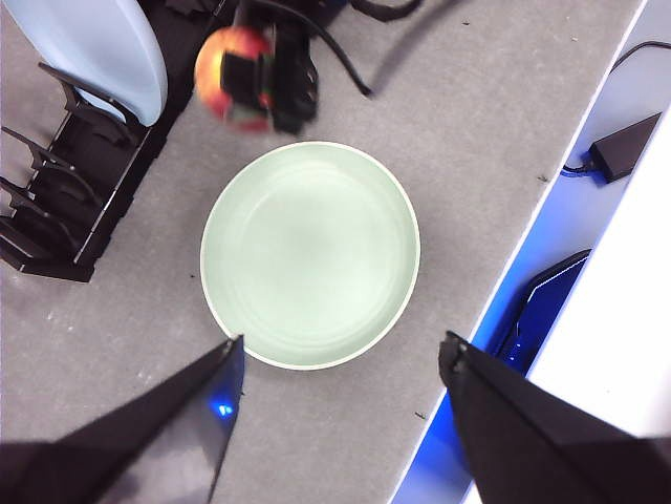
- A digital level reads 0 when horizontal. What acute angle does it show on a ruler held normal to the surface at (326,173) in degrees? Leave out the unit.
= 70
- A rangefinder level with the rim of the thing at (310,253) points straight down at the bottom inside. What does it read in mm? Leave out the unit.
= 20
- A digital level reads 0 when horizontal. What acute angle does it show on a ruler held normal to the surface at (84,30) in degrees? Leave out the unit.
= 29
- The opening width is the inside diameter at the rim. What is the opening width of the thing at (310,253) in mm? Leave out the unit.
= 190
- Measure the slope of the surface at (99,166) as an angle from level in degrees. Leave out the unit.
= 3
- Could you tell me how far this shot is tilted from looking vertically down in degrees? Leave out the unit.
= 18
